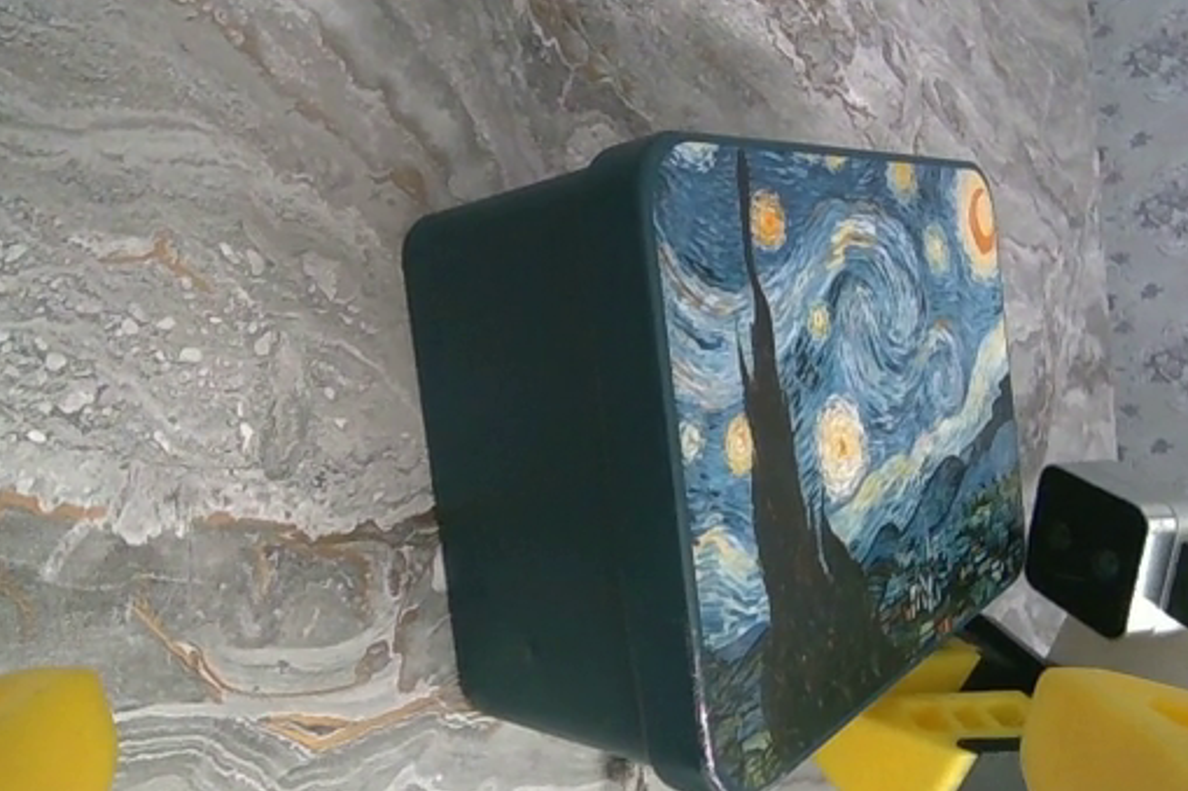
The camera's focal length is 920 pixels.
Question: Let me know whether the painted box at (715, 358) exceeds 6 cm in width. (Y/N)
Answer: Y.

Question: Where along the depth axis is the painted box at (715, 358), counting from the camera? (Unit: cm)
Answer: 17.3 cm.

